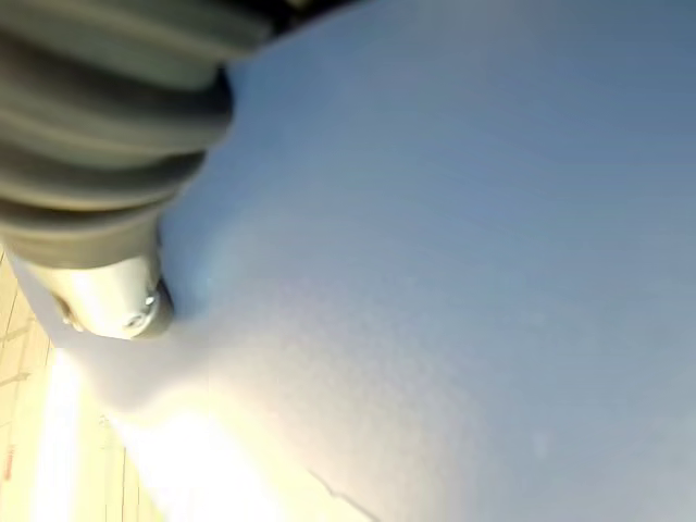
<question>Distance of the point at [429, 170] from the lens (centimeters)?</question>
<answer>Roughly 7.1 cm.</answer>
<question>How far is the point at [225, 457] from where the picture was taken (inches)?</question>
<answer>It's 4.0 in away.</answer>
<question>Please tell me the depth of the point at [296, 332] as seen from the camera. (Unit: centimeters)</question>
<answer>Depth: 7.8 cm.</answer>
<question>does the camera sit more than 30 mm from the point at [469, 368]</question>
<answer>yep</answer>
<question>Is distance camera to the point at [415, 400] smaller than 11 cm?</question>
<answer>yep</answer>
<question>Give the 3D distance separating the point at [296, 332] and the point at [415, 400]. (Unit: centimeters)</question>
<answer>~3.1 cm</answer>
